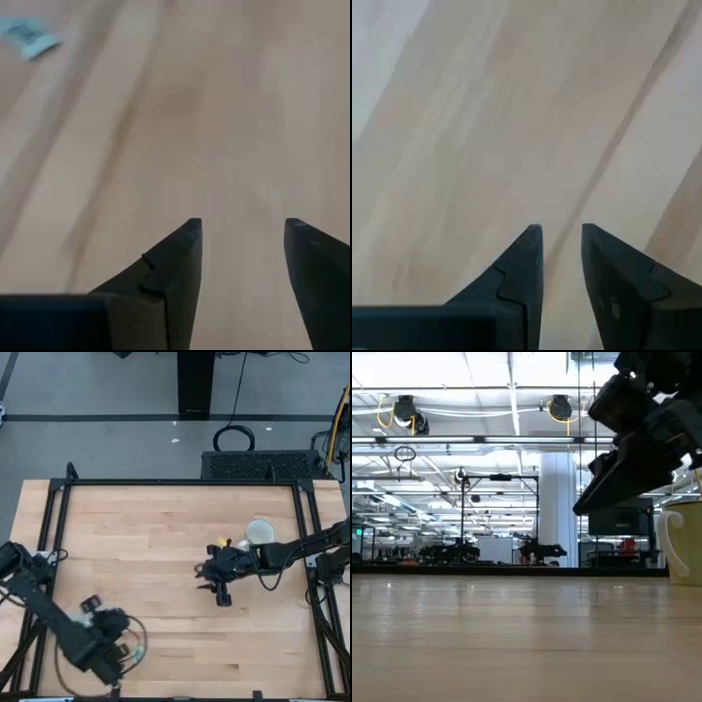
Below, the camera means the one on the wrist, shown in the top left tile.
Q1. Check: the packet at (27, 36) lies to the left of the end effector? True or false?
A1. true

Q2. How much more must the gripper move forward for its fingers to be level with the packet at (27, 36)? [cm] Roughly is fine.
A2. Around 20 cm to go.

